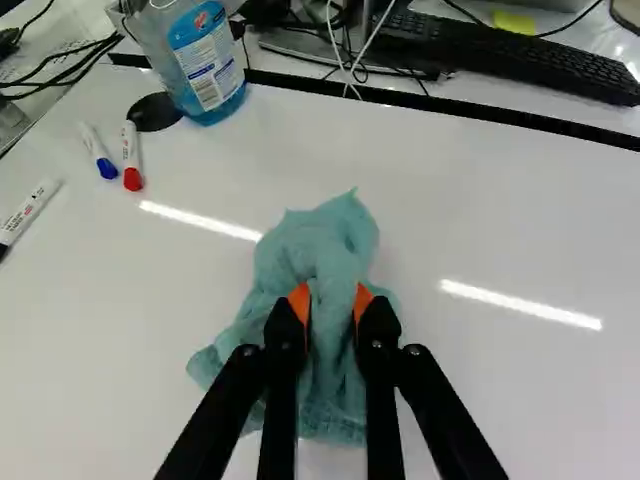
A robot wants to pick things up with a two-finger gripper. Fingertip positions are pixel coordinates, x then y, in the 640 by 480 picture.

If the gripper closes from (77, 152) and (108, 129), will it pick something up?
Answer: Yes

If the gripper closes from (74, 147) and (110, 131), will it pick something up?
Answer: Yes

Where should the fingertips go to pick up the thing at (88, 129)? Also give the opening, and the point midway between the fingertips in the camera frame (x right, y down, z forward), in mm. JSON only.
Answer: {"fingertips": [[84, 156], [111, 142]], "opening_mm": 39, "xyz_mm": [-317, -137, 320]}

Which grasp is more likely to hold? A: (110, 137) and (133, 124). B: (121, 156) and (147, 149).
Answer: B

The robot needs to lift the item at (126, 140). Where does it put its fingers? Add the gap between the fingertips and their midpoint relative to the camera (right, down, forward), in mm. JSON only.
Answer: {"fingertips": [[120, 159], [148, 152]], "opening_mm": 36, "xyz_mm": [-258, -124, 312]}

